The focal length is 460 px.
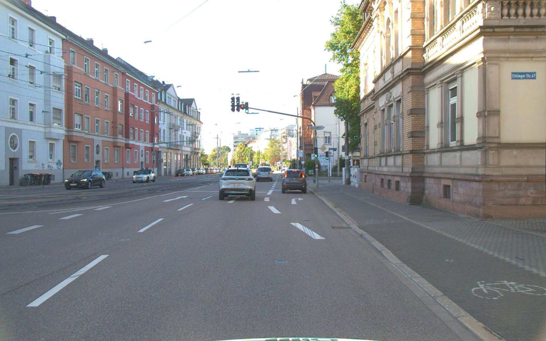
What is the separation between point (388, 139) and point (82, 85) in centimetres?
4165

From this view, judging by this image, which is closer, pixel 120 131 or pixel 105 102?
pixel 105 102

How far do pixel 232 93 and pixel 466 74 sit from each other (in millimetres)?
23946

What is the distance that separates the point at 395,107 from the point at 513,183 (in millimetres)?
8833

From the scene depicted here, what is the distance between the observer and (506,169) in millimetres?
12712

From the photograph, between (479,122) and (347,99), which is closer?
(479,122)

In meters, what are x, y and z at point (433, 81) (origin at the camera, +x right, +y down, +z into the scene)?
(5.84, -3.08, 17.16)

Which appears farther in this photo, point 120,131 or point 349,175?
point 120,131

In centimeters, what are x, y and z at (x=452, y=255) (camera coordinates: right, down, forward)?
(296, 141, 774)

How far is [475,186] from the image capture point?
1329 centimetres

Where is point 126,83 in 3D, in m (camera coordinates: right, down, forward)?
(-22.63, -11.94, 68.64)

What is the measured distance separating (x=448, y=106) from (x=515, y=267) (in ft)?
34.4

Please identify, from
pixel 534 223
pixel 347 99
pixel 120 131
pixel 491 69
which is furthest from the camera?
pixel 120 131

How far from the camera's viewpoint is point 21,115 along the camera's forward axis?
41335 mm

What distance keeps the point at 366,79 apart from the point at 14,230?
1020 inches

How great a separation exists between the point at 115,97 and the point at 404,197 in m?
53.4

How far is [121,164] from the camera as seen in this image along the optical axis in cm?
6654

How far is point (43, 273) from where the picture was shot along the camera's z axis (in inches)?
252

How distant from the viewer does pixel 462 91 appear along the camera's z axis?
14.4 m

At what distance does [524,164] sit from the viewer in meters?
12.7

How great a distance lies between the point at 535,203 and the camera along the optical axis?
41.5 ft

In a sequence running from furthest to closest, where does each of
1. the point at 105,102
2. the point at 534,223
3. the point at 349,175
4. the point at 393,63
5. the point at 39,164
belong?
the point at 105,102
the point at 39,164
the point at 349,175
the point at 393,63
the point at 534,223

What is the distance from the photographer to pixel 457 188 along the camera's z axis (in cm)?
1468
